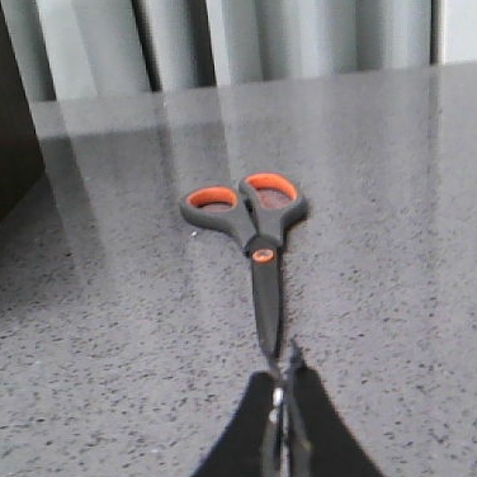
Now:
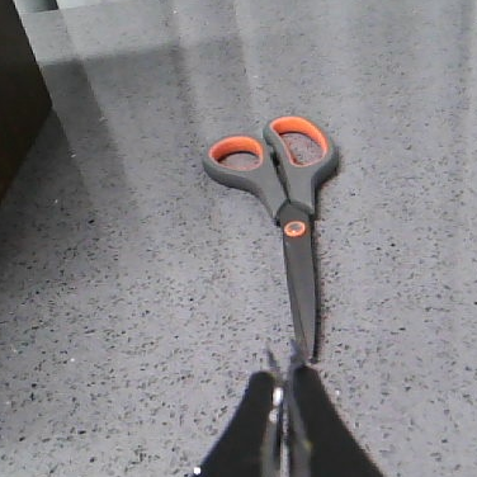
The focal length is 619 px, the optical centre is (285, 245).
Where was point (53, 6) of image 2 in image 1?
[52, 98]
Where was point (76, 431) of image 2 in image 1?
[35, 420]
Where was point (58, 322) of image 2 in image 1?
[27, 332]
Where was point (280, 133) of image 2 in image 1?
[255, 187]
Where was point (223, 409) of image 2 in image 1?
[184, 400]
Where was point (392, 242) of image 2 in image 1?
[355, 270]
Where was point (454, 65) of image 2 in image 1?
[417, 142]
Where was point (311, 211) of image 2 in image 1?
[279, 243]
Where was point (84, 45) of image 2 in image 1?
[77, 126]
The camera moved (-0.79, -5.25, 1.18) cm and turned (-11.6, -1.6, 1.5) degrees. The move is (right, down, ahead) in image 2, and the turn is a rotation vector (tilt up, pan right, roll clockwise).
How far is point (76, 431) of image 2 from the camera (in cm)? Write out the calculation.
Match in image 1: (35, 420)
Lens distortion: small
With the camera's turn undone = (35, 420) rotated by (11.6, 1.6, -1.5) degrees = (66, 295)
Shift in y = 295 − 431 = -136 px
Pixels from centre = 295 − 245 = 50 px
Depth = (focal length × move down − pixels from centre × move ahead) / shift = (619 × (-5.25) − 50 × 1.18) / (-136) = (-3249.75 − 59) / (-136) = -3308.75 / (-136) = 24.3 cm
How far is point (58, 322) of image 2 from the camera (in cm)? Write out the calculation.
Match in image 1: (27, 332)
Lens distortion: small
With the camera's turn undone = (27, 332) rotated by (11.6, 1.6, -1.5) degrees = (50, 212)
Shift in y = 212 − 322 = -110 px
Pixels from centre = 212 − 245 = -33 px
Depth = (focal length × move down − pixels from centre × move ahead) / shift = (619 × (-5.25) − (-33) × 1.18) / (-110) = (-3249.75 − (-38.94)) / (-110) = -3210.81 / (-110) = 29.2 cm
